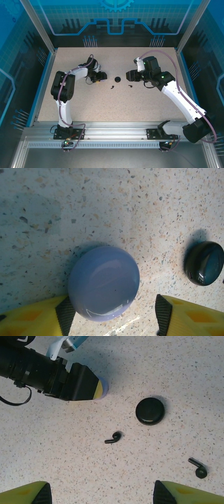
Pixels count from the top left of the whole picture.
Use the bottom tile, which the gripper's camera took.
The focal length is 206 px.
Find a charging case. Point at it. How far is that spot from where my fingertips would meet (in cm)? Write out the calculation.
Where the fingertips would meet: at (102, 491), depth ≈ 9.3 cm
Charging case: at (150, 411), depth ≈ 34.0 cm
Ahead = object depth − fingertip depth = 34.0 − 9.3 = 24.7 cm
Right of the fingertips ≈ 8.4 cm
Down from the fingertips ≈ -4.1 cm
Distance = √(ahead² + right² + down²) = √(24.7² + 8.4² + (-4.1)²) = 26.4 cm
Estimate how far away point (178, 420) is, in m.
0.337
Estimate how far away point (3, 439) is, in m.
0.472
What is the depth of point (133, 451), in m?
0.348
